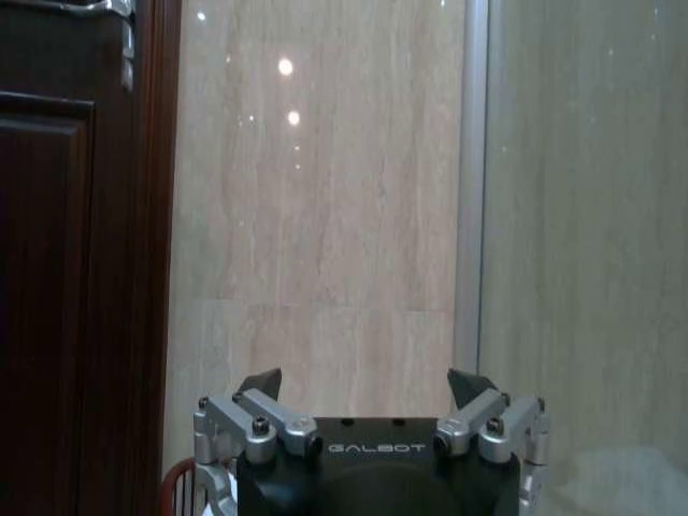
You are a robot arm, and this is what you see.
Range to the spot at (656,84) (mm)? Depth: 323 mm.
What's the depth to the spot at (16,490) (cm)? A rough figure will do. Its depth is about 65 cm.
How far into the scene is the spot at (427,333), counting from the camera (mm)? Roughly 629 mm from the viewpoint.
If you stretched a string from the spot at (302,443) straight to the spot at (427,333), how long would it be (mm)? Roughly 523 mm in a straight line.
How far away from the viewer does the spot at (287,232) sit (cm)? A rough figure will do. About 60 cm.
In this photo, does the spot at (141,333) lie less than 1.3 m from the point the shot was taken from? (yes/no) Yes.
